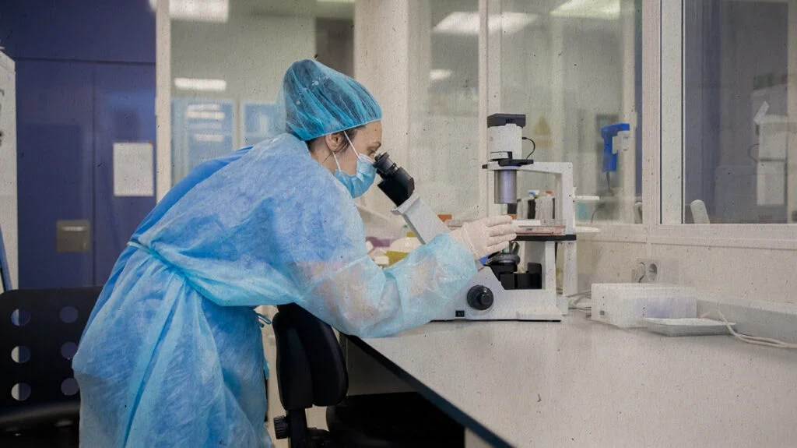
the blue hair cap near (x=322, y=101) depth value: 2.32 metres.
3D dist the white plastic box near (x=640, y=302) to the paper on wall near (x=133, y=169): 3.14 metres.
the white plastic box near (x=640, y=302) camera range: 2.26 metres.
